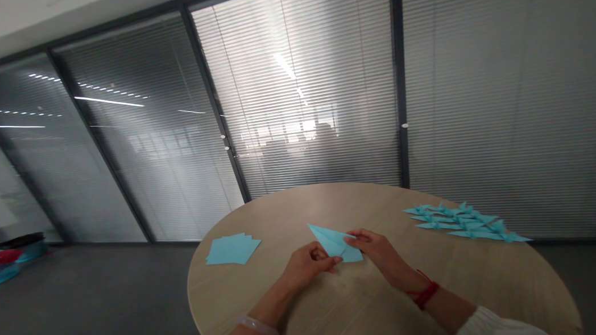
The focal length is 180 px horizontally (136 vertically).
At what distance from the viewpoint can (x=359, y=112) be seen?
3.597 feet

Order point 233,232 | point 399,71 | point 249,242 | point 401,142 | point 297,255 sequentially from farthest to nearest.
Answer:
1. point 401,142
2. point 399,71
3. point 233,232
4. point 249,242
5. point 297,255

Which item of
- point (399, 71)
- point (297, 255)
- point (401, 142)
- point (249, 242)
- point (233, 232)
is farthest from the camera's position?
point (401, 142)

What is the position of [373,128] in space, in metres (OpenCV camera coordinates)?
(0.452, -0.315, 1.124)

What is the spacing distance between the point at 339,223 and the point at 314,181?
2.109 ft

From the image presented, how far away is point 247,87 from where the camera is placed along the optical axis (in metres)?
1.100

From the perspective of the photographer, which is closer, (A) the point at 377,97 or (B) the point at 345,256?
(B) the point at 345,256

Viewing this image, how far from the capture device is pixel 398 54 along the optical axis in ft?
3.054

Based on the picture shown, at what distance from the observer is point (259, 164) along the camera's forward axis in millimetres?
1332

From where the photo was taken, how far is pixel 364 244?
370 millimetres

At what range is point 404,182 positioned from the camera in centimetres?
121.1

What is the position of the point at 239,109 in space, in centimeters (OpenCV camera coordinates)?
(-38.8, -51.2, 116.5)

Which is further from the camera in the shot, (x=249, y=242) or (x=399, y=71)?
(x=399, y=71)

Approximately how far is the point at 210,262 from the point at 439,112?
141.2 centimetres

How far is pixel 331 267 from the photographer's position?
0.365m

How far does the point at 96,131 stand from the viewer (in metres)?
1.367

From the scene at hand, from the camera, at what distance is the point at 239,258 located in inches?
18.82

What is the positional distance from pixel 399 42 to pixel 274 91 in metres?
0.701

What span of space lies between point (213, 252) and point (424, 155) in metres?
1.253

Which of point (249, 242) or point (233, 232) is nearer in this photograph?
point (249, 242)

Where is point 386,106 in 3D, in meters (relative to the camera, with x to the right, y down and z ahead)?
(0.510, -0.478, 1.077)

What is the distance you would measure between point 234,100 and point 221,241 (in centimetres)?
108.2

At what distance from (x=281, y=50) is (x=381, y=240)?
50.07 inches
